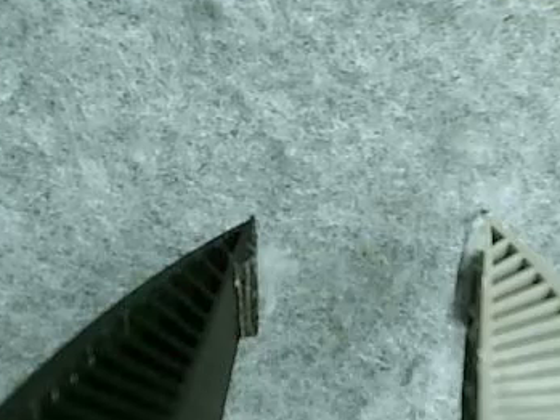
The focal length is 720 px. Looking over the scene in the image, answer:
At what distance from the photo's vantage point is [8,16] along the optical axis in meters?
0.131

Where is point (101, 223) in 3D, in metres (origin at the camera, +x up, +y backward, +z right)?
(-0.003, -0.150, -0.036)

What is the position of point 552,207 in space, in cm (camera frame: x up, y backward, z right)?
(0.1, -14.8, 5.6)

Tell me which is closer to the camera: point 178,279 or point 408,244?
point 178,279

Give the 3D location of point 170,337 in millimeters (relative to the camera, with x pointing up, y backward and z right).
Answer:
(-18, -104, -15)

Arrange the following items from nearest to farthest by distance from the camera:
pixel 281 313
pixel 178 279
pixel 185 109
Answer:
pixel 178 279 → pixel 185 109 → pixel 281 313

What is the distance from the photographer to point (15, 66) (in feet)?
0.443

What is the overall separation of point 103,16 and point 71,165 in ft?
0.101

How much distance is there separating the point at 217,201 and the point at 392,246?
0.123 feet

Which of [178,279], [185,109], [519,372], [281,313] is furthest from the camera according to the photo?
[281,313]

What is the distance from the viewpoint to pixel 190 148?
0.142 metres

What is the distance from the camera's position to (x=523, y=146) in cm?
14.1

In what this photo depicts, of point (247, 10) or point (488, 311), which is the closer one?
point (488, 311)

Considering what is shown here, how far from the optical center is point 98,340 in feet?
0.326

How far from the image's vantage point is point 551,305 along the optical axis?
102 mm

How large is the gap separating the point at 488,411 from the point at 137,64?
8.7 centimetres

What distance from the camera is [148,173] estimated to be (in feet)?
0.474

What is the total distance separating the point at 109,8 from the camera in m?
0.130

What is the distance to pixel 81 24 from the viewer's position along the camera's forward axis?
0.431ft

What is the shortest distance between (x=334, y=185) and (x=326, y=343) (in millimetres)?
39

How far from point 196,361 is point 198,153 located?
5.3 centimetres

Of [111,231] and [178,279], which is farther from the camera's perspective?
[111,231]

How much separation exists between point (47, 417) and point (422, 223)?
87 mm
